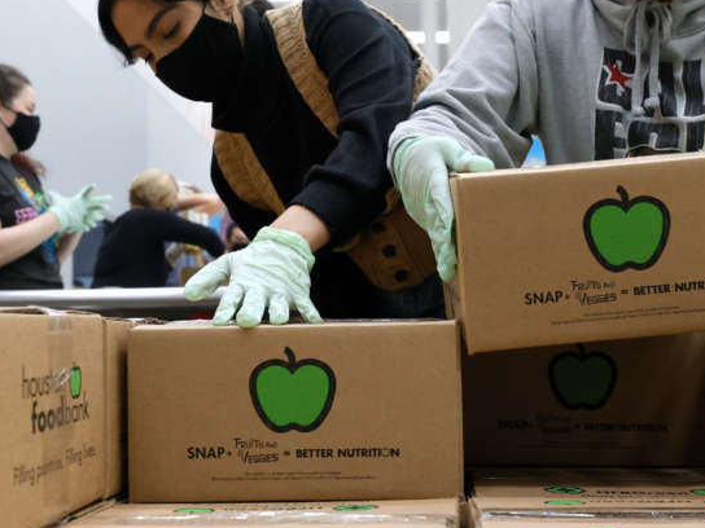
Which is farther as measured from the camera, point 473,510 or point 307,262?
point 307,262

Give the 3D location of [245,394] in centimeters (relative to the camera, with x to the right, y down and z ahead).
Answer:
(-11, 13, 111)

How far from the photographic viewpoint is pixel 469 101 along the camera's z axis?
1338mm

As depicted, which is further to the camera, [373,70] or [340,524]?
[373,70]

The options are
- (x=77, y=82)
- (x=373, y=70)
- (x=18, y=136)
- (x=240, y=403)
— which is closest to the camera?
(x=240, y=403)

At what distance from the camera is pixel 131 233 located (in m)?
3.61

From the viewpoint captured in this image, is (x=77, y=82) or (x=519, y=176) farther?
(x=77, y=82)

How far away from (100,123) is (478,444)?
535 centimetres

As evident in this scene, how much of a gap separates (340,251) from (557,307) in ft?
1.80

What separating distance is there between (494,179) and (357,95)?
0.48 meters

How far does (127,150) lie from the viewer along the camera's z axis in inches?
272

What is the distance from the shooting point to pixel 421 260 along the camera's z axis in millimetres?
1501

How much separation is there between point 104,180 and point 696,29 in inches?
208

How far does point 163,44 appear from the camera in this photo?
1.52 metres

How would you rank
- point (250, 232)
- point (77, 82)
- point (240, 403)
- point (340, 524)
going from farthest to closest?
point (77, 82)
point (250, 232)
point (240, 403)
point (340, 524)

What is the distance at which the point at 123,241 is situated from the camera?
3614 millimetres

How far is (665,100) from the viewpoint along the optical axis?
132 cm

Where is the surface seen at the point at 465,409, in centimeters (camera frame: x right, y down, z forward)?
(13, 17, 127)

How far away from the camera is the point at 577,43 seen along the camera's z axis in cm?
138

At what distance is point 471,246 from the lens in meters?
1.04

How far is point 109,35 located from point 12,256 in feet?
4.03

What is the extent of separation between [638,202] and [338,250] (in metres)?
0.57

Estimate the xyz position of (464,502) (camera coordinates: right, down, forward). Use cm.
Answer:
(11, 23, 105)
